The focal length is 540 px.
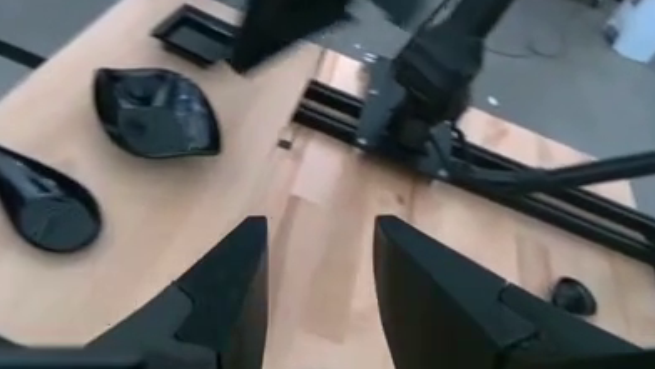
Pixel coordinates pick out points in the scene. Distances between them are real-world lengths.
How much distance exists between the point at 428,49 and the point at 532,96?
2286mm

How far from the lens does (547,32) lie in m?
3.23

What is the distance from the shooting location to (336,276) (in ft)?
1.83

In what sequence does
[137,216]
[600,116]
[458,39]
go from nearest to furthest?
[137,216]
[458,39]
[600,116]

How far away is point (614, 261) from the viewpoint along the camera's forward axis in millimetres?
722

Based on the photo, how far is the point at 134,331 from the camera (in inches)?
2.44

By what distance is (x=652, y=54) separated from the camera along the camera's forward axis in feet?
10.97

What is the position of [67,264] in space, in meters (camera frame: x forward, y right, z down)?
(0.310, -0.155, 0.048)

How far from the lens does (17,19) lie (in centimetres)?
178.9

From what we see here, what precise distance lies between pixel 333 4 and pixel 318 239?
30.8 centimetres

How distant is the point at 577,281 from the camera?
2.164 feet

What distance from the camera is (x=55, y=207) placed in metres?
0.32

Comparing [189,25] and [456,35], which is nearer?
[189,25]

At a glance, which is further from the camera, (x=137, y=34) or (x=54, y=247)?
(x=137, y=34)

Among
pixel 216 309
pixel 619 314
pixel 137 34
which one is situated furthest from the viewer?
pixel 619 314

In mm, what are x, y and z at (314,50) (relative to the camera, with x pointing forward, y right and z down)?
(540, -14, -135)

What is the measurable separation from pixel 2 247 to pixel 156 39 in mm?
239

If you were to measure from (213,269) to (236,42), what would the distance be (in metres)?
0.28

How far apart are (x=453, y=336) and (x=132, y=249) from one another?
0.29m

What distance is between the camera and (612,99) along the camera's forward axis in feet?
9.57

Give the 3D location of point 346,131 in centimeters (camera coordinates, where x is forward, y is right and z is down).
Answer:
(68.8, 2.2, -6.8)

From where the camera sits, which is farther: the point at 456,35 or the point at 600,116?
the point at 600,116

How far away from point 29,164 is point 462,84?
1.427ft
